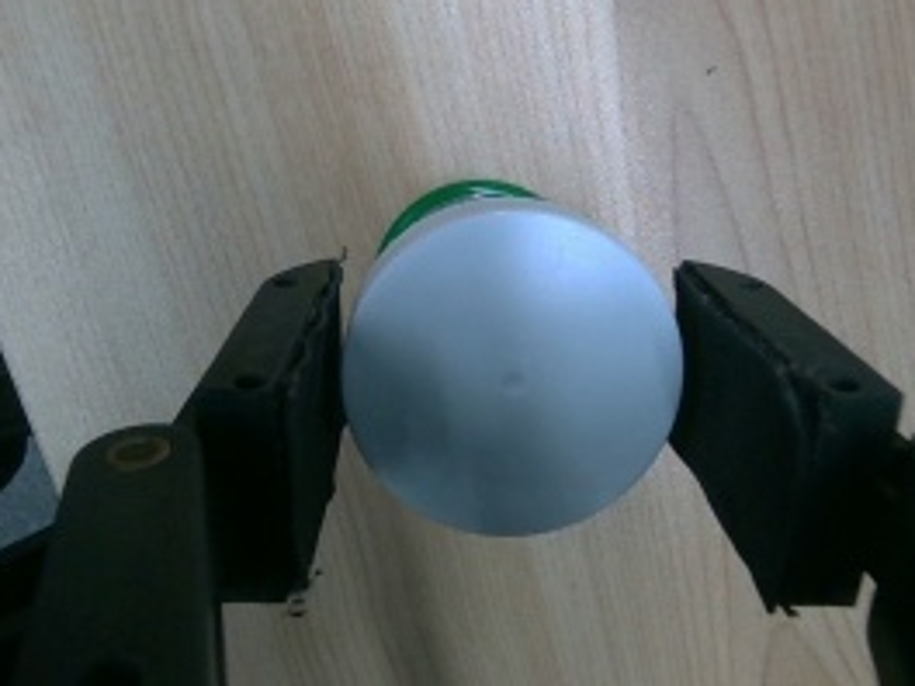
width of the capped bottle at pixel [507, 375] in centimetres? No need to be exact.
It measures about 4 cm.

